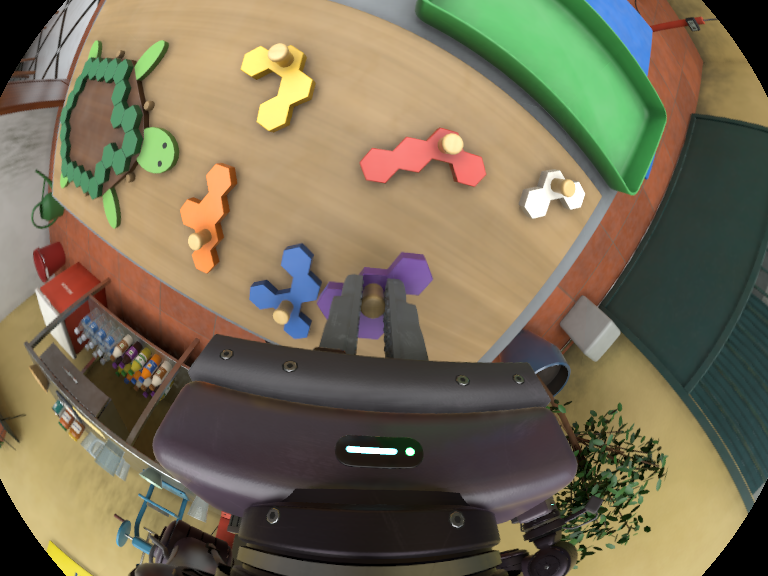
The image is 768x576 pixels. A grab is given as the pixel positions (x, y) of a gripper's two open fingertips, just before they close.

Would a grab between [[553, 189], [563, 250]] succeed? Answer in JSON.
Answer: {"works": false, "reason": "finger_hits_object"}

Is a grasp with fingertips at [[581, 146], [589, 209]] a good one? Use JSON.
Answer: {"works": false, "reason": "misses"}

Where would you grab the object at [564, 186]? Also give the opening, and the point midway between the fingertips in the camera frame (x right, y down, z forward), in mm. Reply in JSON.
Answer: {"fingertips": [[549, 158], [555, 214]], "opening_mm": 52, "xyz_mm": [148, -88, 180]}

